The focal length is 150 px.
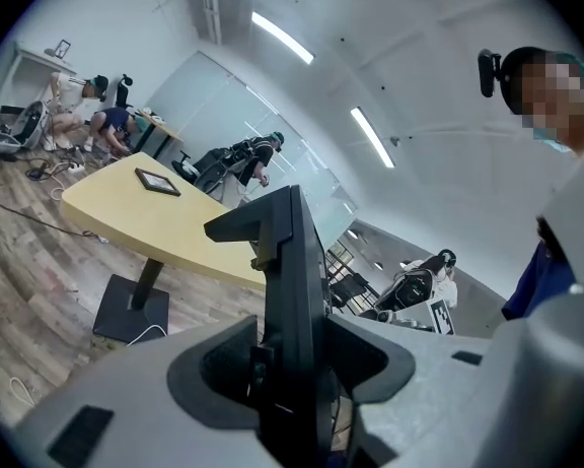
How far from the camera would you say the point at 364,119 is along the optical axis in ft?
6.428

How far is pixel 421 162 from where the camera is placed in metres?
2.410

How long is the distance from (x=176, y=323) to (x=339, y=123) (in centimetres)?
424.2

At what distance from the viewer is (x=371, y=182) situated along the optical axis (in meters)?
3.901

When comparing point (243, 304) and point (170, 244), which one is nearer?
point (170, 244)

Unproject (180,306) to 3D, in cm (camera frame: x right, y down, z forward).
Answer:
(-77.2, 49.5, 85.4)

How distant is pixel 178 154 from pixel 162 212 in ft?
10.157

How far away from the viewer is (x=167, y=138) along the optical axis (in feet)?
6.423

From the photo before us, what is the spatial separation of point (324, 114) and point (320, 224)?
8.751 ft

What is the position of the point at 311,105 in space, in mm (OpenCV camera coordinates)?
(446, -2854, 2831)

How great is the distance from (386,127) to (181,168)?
12.070ft

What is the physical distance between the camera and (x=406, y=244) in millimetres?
2868

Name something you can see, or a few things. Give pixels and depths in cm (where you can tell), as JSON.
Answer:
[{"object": "telephone", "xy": [292, 289]}, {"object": "table", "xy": [155, 213], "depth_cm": 32.0}]

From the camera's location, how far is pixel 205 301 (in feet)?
3.506

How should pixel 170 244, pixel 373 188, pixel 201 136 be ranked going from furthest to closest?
pixel 373 188, pixel 201 136, pixel 170 244

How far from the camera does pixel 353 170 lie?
3.655m

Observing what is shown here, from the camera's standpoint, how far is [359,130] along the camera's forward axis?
2.859 meters

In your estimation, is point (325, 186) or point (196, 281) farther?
point (325, 186)
